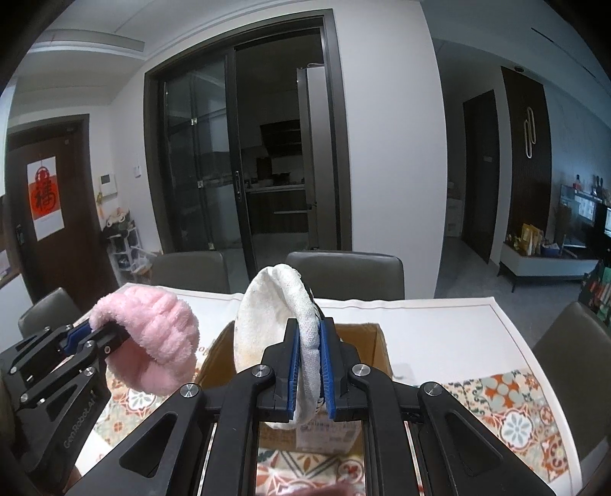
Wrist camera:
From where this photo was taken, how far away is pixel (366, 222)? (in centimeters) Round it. Roughly 137 centimeters.
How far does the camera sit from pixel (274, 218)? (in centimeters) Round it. About 349 centimeters.
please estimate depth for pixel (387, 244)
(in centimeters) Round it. Around 140 centimeters.
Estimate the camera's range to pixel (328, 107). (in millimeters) Depth: 1216 millimeters.
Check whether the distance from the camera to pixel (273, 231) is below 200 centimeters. No
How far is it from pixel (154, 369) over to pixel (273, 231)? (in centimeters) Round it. My estimate is 351 centimeters.
